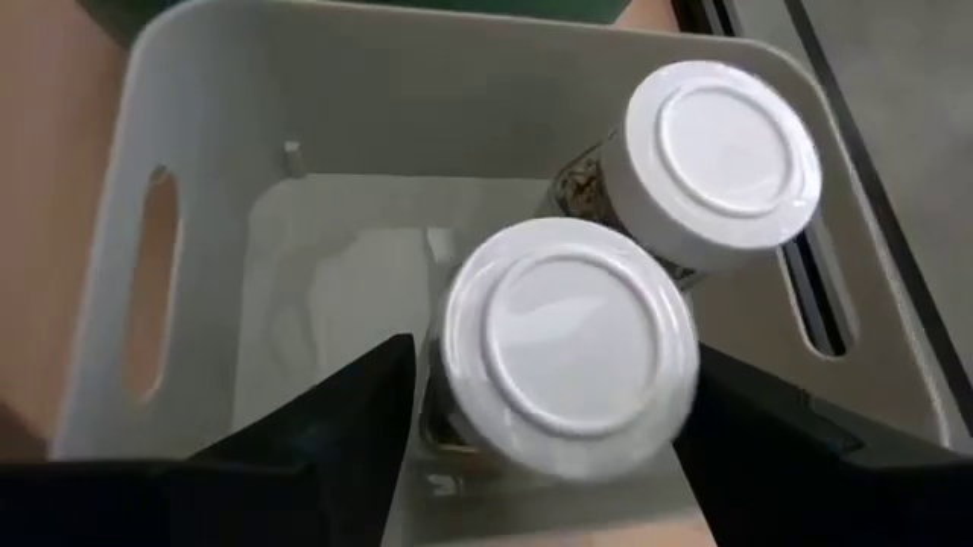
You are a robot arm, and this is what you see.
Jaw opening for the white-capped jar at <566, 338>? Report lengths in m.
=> Approximately 0.043 metres
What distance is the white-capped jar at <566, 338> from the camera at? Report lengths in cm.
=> Approximately 8.0 centimetres
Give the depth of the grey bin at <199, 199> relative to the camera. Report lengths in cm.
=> Approximately 14.4 centimetres
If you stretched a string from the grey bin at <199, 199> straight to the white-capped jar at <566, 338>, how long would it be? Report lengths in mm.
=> Approximately 121 millimetres
